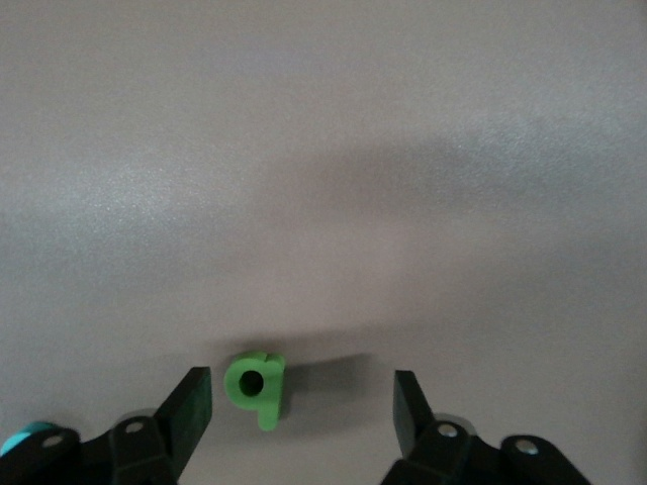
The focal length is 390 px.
[request] Point column 463, row 262: more than 7 cm from the lens or not?
[reply] yes
[request] how about point column 387, row 102, is it farther than 7 cm from the camera
[reply] yes
[request] Depth to point column 268, row 288, please. (Unit: centimeters)
[reply] 16.9
[request] Give the depth of point column 371, row 38 relative to the camera. (Unit: centimeters)
[reply] 15.5
